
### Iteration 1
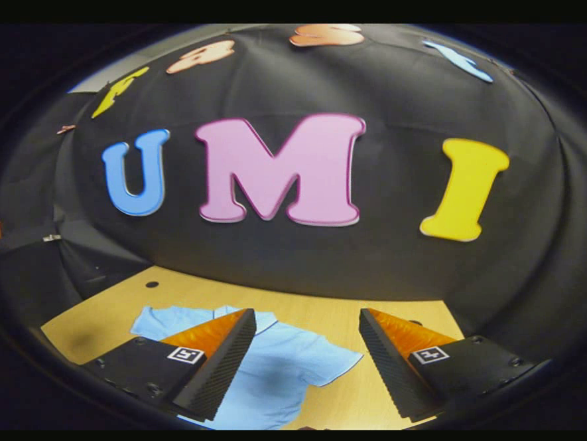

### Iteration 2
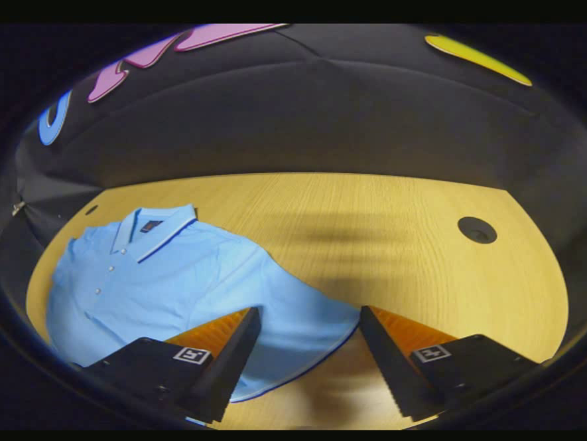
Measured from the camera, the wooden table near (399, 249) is 7.5 inches away.
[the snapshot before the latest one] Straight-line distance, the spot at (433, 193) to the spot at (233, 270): 23.6 inches.
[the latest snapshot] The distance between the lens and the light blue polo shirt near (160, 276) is 7.4 inches.
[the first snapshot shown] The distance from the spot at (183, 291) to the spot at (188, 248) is 7.5 inches.
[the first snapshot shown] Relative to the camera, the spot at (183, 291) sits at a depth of 23.3 inches.
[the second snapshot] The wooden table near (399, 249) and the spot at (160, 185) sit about 20.3 inches from each other.
